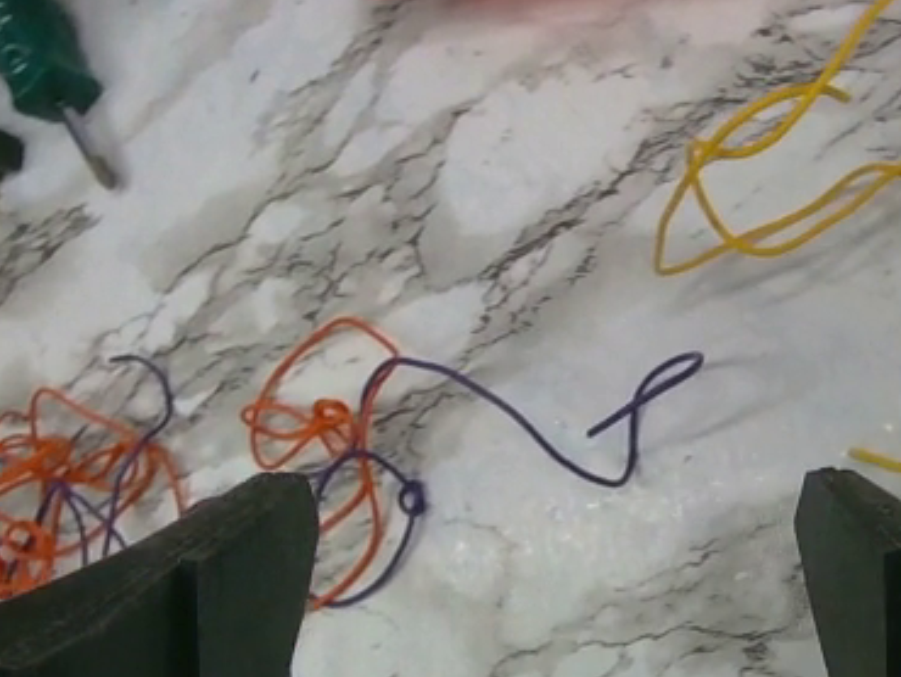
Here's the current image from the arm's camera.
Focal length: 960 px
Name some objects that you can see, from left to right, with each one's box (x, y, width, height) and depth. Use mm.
orange string: [241, 317, 158, 294], 293 mm
purple string: [314, 448, 115, 161], 272 mm
purple string: [360, 351, 344, 138], 246 mm

